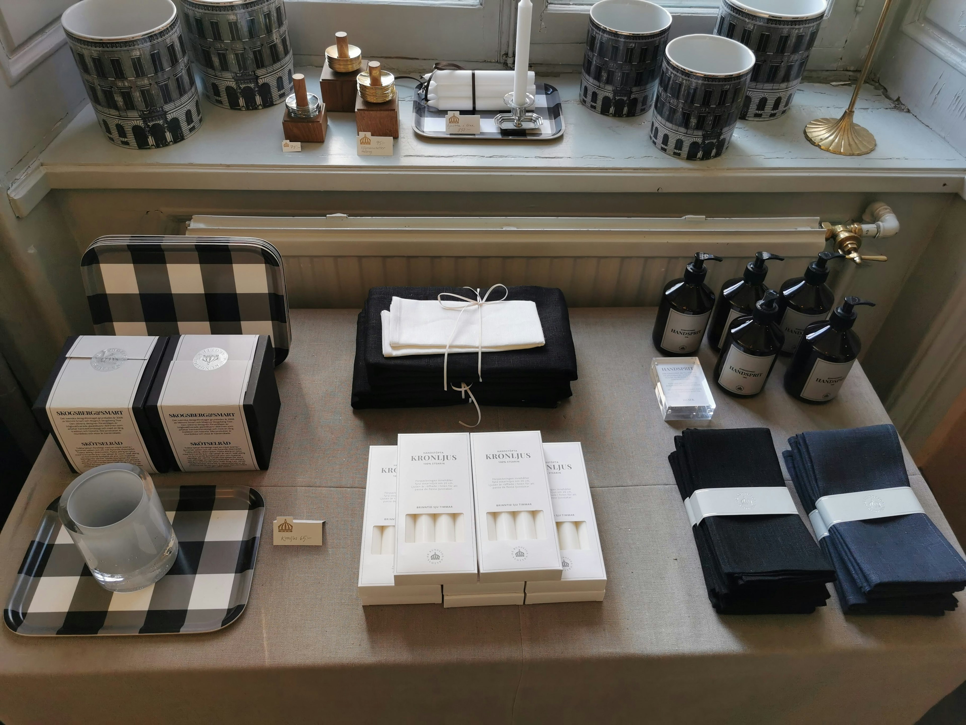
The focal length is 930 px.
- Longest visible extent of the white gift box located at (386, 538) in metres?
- 0.19 m
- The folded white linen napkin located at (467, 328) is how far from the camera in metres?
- 1.33 m
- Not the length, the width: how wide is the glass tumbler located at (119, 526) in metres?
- 0.11 m
